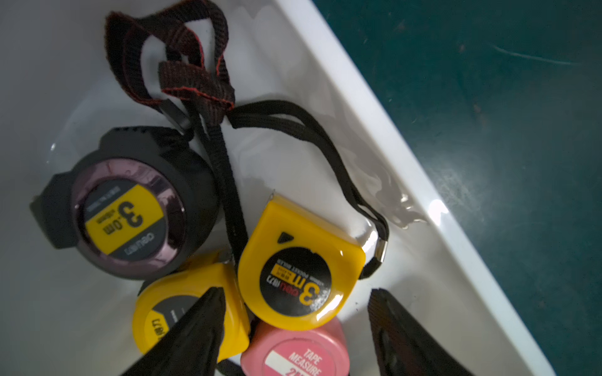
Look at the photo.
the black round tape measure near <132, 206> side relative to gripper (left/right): Left.
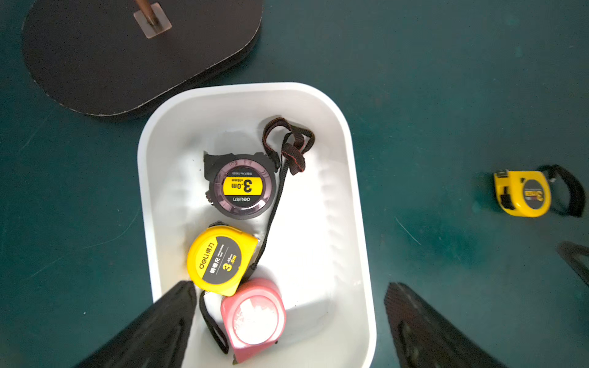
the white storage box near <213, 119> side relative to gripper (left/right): Left.
